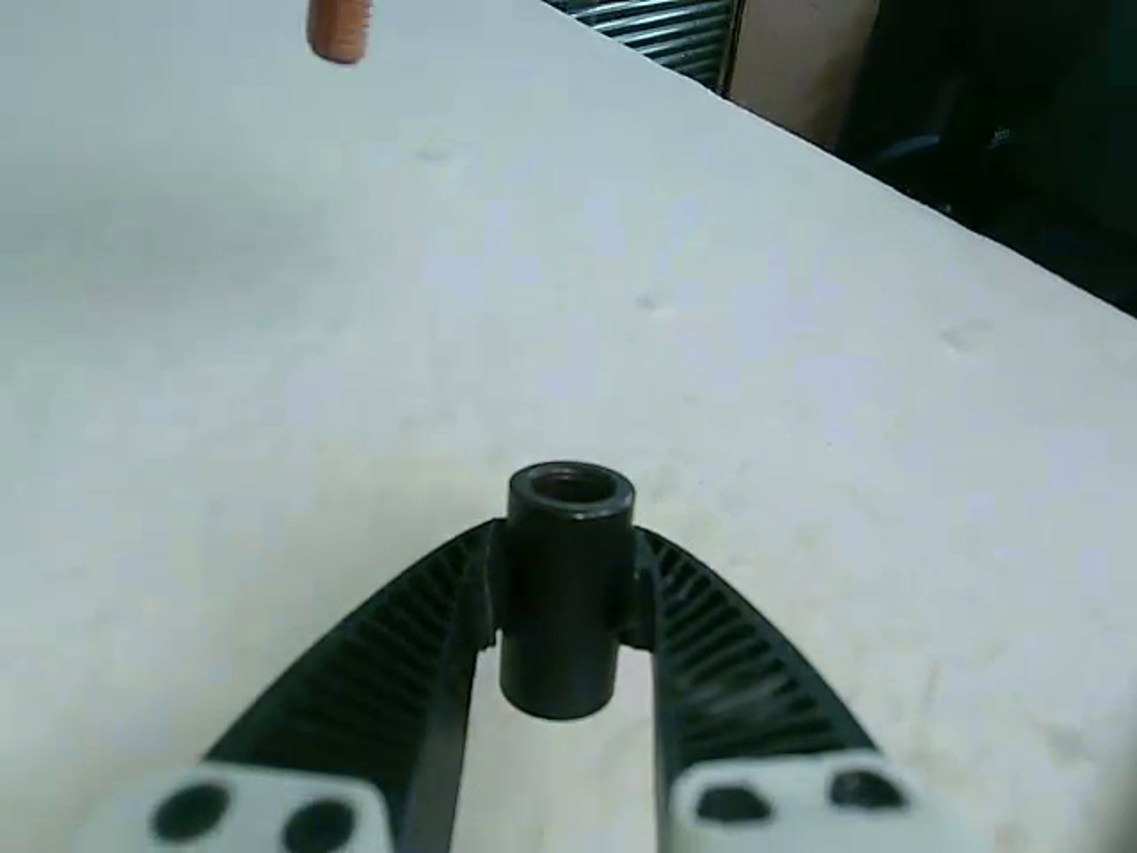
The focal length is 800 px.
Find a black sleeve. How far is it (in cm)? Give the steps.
Pixel: (565, 585)
Edges: (564, 461), (564, 720)
Span in the image = 720 - 461 = 259 px
True span ≈ 4.3 cm
Depth = focal length × true span / span in the image = 800 × 4.3 / 259 = 13.3 cm
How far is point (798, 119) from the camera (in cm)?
130.0
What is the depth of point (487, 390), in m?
0.292
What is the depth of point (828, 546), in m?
0.269
